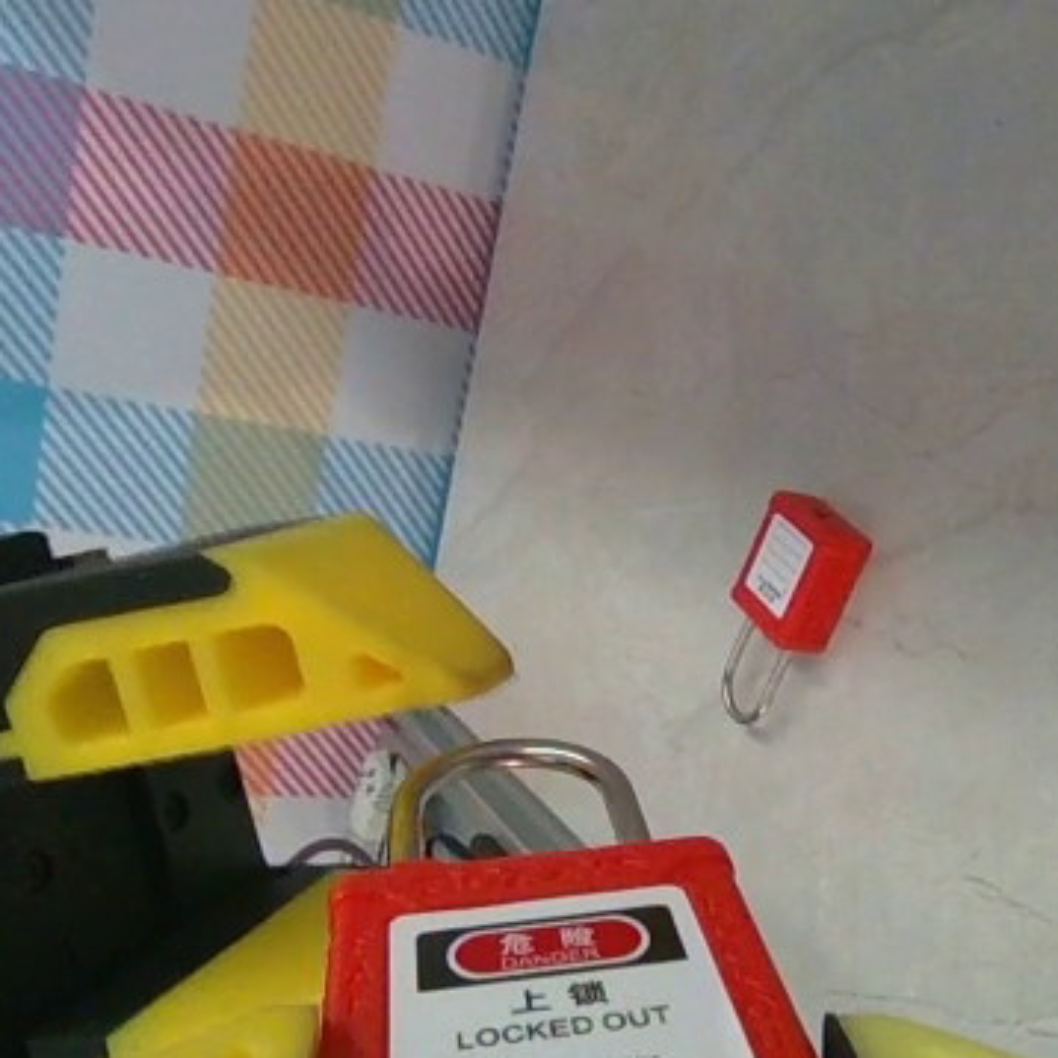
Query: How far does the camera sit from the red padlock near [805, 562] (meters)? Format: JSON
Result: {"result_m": 0.395}
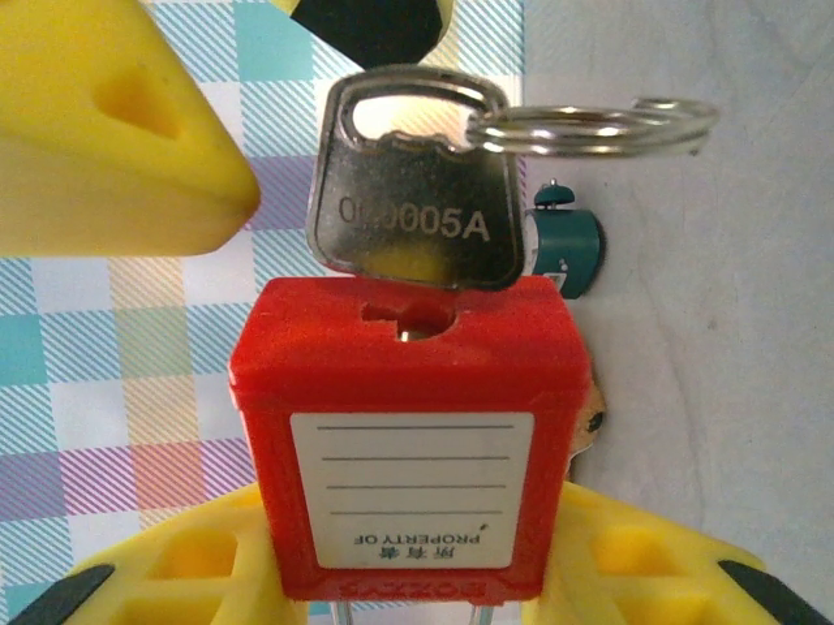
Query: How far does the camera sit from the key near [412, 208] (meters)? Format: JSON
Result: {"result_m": 0.060}
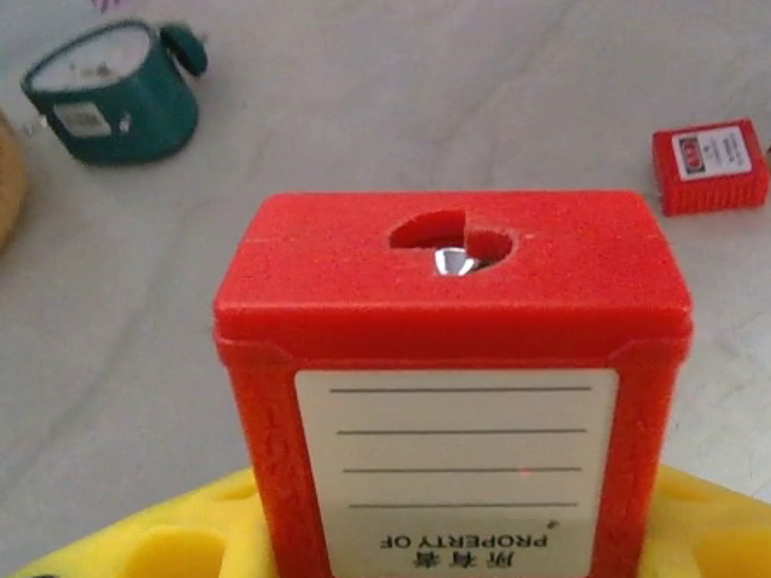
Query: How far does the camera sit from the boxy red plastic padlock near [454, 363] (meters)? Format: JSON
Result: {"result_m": 0.054}
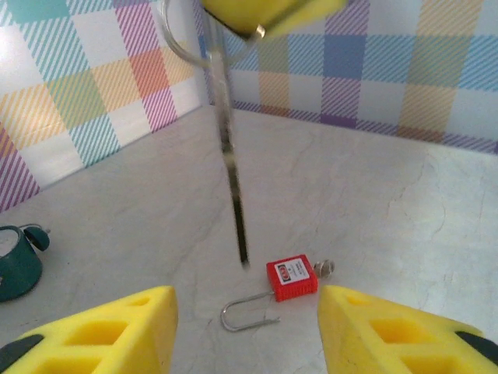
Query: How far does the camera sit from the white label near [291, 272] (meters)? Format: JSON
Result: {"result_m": 0.319}
